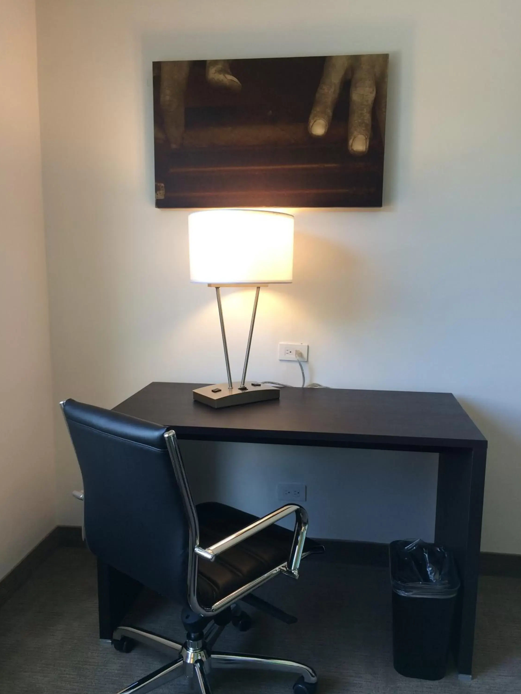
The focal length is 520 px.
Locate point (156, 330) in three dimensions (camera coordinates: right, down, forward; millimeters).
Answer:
(-428, -69, 2144)

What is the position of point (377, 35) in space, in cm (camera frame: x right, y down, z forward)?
(42, -112, 188)

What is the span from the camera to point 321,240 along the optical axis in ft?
6.61

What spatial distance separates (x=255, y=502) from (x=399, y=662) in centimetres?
81

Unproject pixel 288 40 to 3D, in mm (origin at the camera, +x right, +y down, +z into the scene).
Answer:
(103, -1133, 1927)

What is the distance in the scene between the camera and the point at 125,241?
6.89ft

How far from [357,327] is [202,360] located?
2.10 feet

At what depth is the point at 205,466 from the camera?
86.9 inches

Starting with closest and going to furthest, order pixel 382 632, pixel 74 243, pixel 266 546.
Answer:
pixel 266 546 → pixel 382 632 → pixel 74 243

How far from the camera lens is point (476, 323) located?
1981mm

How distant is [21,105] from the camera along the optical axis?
195cm

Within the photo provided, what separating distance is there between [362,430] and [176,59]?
5.07 ft

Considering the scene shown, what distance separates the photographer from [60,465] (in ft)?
7.47

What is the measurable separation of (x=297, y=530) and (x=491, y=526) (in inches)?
43.4

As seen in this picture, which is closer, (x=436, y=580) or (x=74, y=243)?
(x=436, y=580)

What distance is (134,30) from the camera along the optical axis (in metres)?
1.98

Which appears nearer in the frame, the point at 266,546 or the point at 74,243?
the point at 266,546

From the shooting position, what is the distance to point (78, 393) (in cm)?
222

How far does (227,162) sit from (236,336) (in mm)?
673

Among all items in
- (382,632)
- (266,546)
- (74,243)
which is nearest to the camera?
(266,546)

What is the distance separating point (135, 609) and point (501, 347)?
65.9 inches

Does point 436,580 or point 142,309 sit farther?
point 142,309

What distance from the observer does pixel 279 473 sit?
2174 mm
